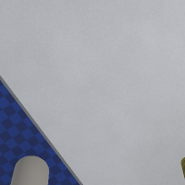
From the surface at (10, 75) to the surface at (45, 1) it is 3.4 cm.
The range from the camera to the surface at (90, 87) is 15.7 cm.
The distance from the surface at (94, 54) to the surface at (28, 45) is 2.8 cm.
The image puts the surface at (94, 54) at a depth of 15.3 cm.
